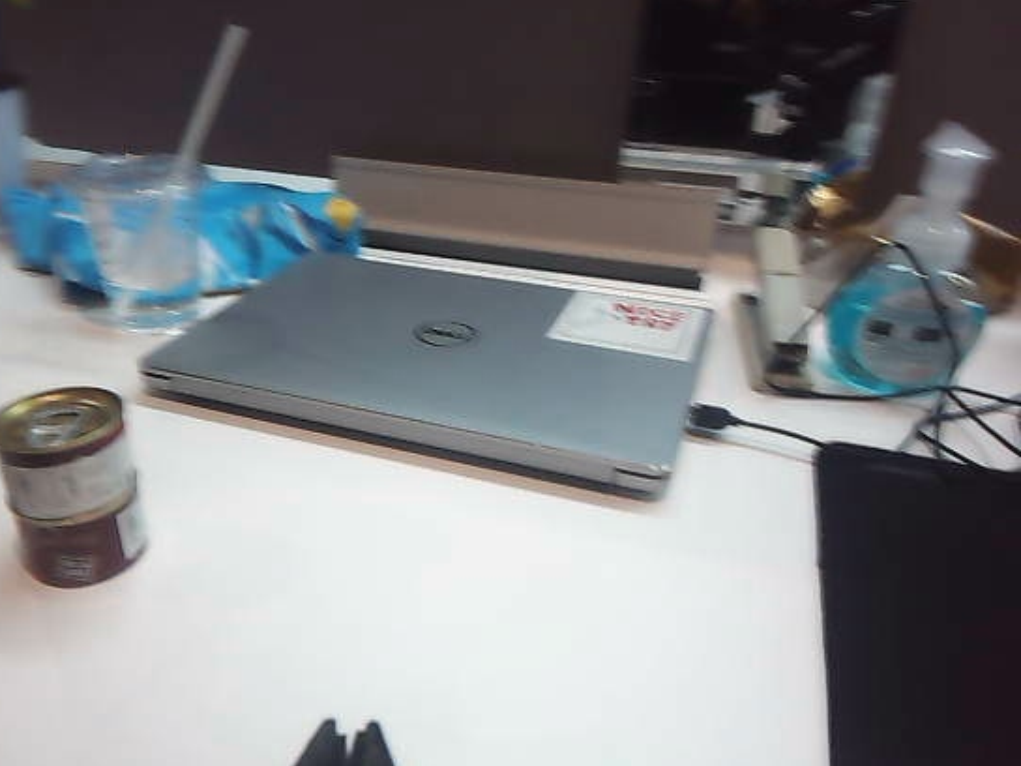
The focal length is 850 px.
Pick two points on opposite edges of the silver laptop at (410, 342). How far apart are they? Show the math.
Real size ≈ 31.4 cm
Edges: (234, 305), (691, 402)
Apparent size = √((691 - 234)² + (402 - 305)²) = 467 px
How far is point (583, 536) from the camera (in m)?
0.413
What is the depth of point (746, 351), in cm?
59.5
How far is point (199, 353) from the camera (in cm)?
53.3
